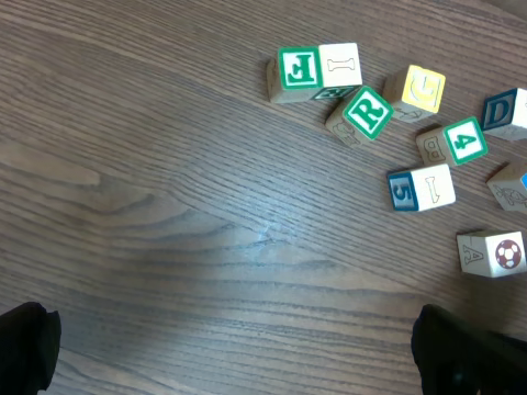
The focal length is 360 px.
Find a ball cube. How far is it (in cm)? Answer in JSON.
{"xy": [491, 248], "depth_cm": 25.8}
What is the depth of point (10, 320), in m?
0.083
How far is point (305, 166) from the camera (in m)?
0.274
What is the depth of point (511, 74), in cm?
30.2
